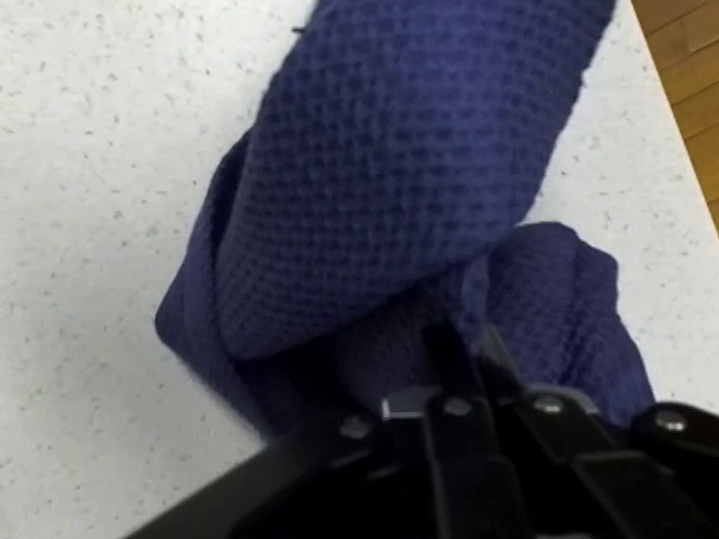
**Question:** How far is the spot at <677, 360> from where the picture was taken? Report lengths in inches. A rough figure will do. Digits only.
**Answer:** 13

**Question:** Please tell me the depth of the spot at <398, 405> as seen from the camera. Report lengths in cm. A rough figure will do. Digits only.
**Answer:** 13

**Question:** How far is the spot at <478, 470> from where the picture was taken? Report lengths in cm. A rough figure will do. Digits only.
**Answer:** 10

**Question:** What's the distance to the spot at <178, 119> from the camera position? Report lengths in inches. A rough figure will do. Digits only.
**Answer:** 11

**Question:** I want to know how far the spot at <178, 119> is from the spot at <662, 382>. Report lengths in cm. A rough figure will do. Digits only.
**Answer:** 24

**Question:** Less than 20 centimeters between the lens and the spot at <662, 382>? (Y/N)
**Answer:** N

